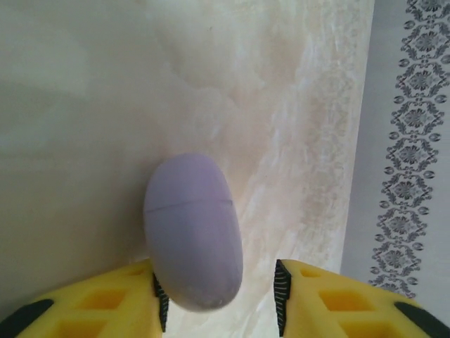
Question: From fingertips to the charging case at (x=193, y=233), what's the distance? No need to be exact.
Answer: around 3 centimetres

